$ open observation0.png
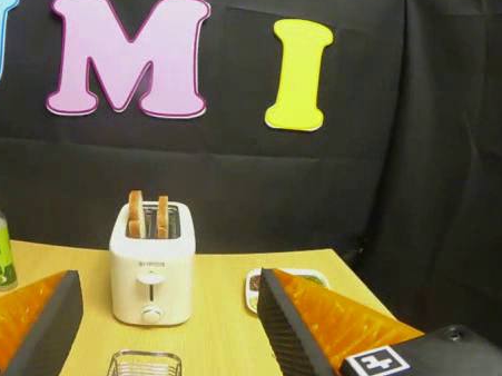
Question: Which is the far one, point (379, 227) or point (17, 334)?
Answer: Point (379, 227).

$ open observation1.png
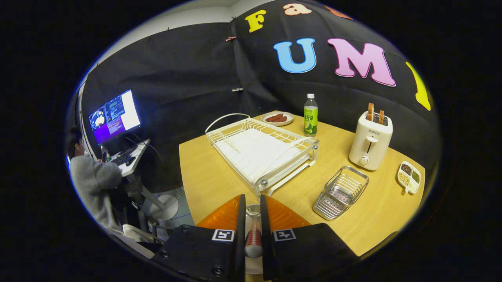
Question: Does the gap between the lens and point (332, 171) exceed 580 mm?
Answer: No.

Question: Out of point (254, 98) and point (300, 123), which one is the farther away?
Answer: Point (254, 98).

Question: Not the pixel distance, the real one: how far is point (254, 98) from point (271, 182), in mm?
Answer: ~1016 mm.

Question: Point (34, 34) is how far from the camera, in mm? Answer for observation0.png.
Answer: ~614 mm.

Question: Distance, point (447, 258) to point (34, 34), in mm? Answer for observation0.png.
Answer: ~1165 mm.

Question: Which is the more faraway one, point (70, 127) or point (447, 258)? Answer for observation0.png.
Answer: Point (447, 258).

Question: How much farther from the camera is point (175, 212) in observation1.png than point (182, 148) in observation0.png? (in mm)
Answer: 285 mm.

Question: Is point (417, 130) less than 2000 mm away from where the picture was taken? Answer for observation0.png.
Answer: Yes.

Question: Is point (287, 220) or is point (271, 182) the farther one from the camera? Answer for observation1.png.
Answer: Point (271, 182).

